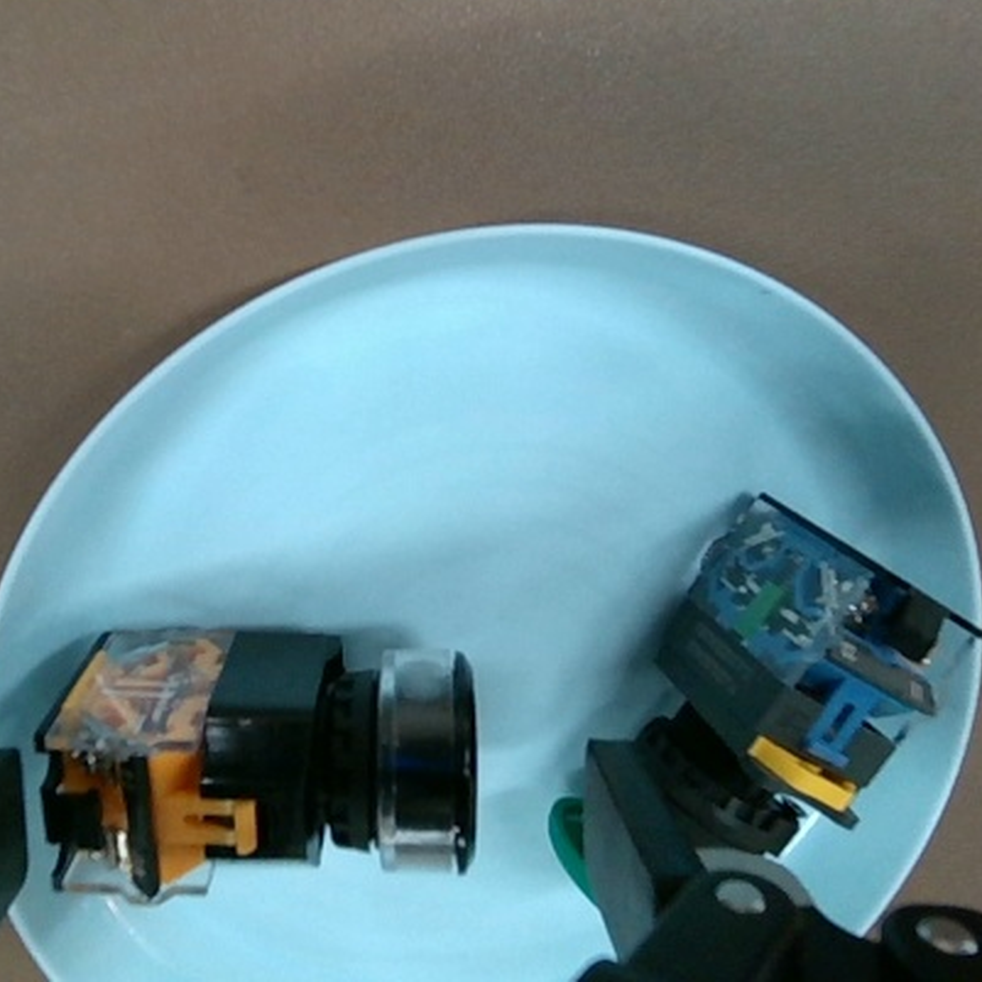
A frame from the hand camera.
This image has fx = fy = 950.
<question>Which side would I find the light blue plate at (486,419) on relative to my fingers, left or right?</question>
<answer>Right.</answer>
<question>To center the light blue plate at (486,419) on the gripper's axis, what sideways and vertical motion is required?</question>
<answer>Right: 0.032 metres, up: 0.058 metres.</answer>
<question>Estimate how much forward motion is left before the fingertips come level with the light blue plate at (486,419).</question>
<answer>About 0.018 metres.</answer>
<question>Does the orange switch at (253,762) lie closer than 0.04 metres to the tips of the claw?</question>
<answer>Yes.</answer>
